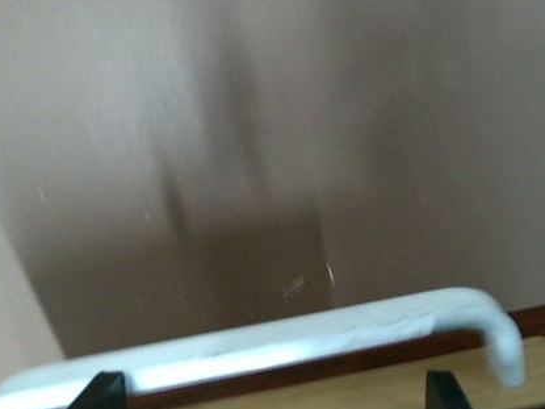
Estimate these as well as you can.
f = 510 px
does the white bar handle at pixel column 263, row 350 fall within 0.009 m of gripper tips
nope
